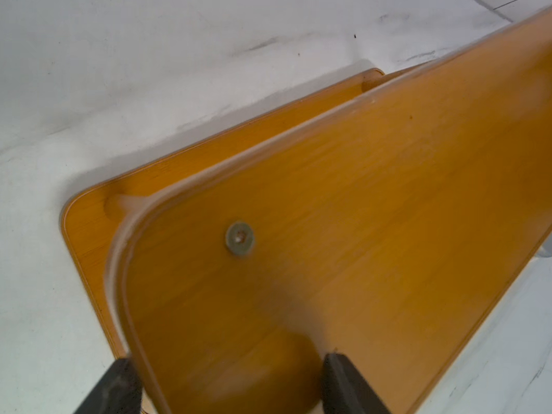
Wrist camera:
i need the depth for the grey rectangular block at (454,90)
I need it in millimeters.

no grey rectangular block in this image

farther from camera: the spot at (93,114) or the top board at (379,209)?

spot at (93,114)

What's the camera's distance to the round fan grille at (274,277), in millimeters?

round fan grille not found

